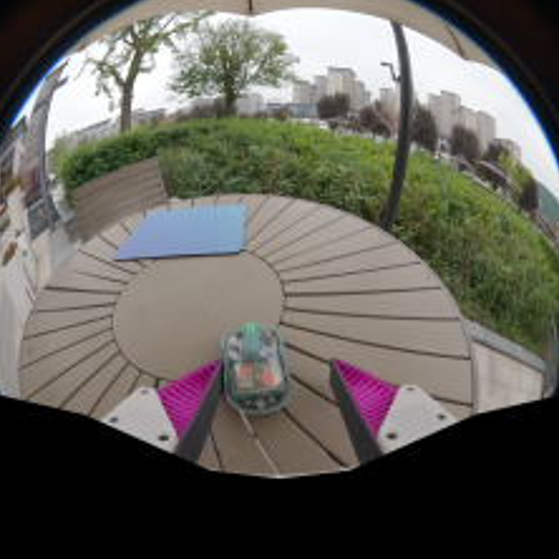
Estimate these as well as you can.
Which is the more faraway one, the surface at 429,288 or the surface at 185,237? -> the surface at 185,237
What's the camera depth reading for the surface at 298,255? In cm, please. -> approximately 35.6 centimeters
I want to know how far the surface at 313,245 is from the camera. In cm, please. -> approximately 38.2 centimeters
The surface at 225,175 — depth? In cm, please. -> approximately 209.6 centimeters
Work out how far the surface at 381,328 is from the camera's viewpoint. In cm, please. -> approximately 24.4 centimeters
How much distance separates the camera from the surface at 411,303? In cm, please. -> approximately 27.7 centimeters
